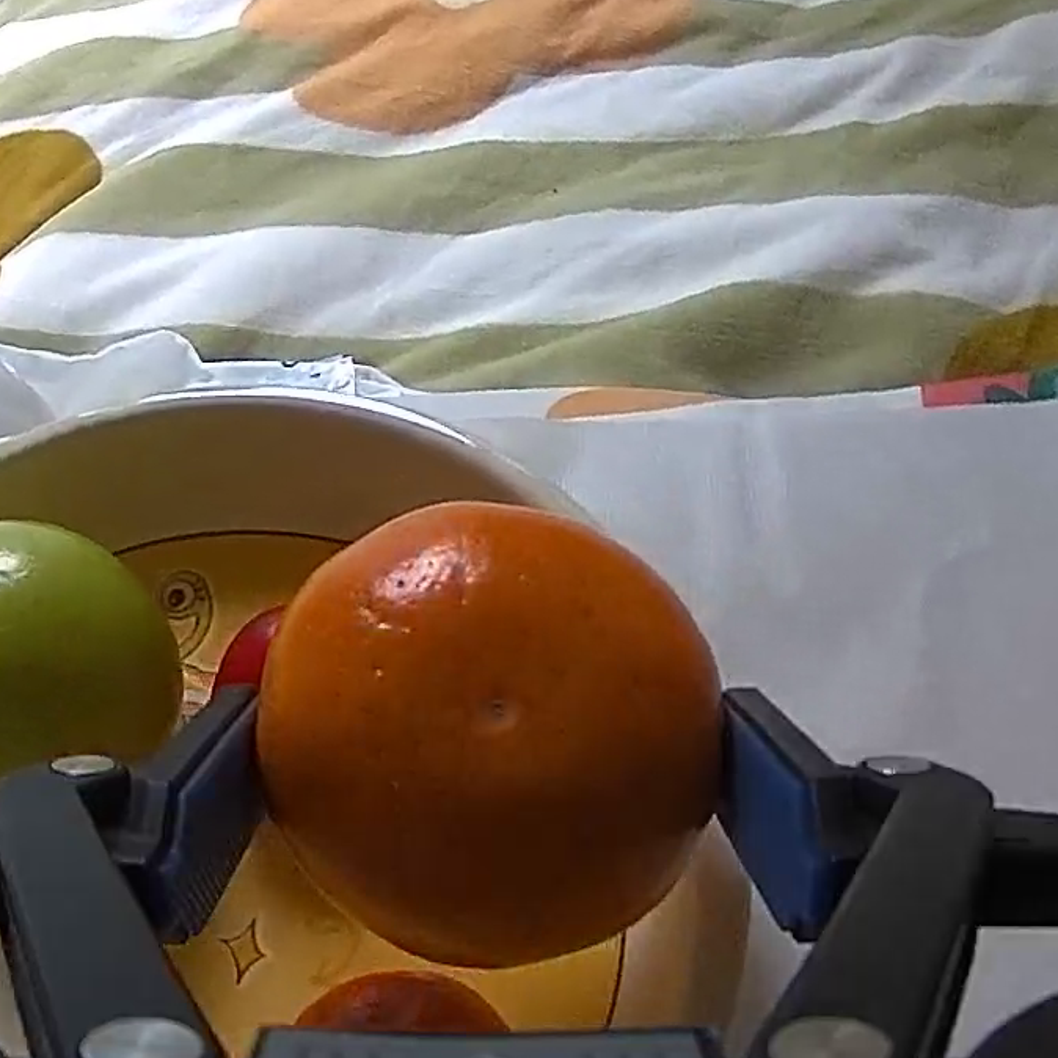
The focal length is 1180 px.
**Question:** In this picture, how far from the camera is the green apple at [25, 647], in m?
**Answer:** 0.192 m.

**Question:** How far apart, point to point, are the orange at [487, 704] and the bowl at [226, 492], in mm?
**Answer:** 141 mm.

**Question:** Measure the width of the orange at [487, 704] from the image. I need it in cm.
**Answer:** 5.1 cm.

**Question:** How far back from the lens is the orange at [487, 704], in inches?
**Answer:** 4.6 in.

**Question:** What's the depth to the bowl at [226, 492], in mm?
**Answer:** 247 mm.

